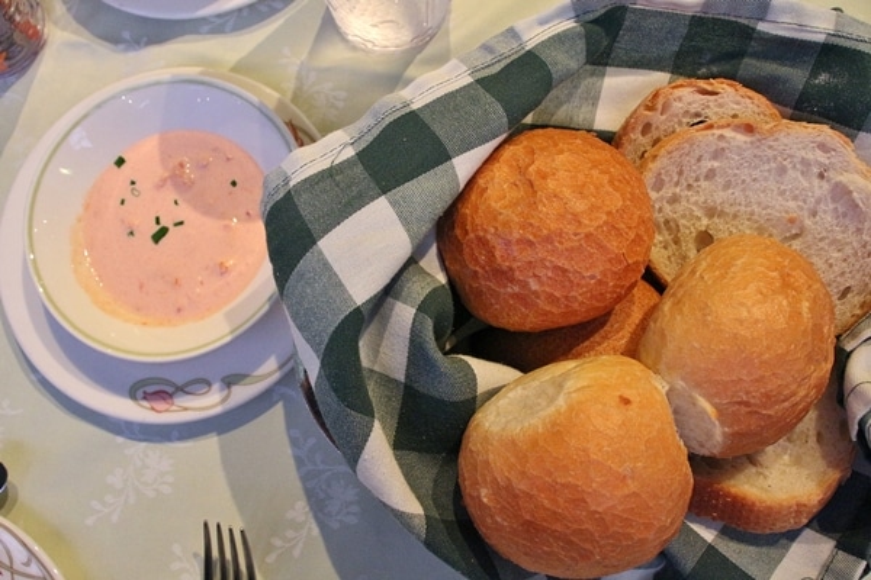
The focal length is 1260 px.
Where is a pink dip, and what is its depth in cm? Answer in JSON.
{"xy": [172, 229], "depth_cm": 64.8}
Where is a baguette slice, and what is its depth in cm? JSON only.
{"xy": [688, 112], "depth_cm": 58.6}
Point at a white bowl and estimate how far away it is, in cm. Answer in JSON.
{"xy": [83, 168], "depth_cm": 65.4}
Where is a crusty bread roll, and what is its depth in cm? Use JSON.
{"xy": [742, 345], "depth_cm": 52.1}
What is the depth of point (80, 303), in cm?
64.1
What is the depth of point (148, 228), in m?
0.65
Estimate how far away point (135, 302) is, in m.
0.64
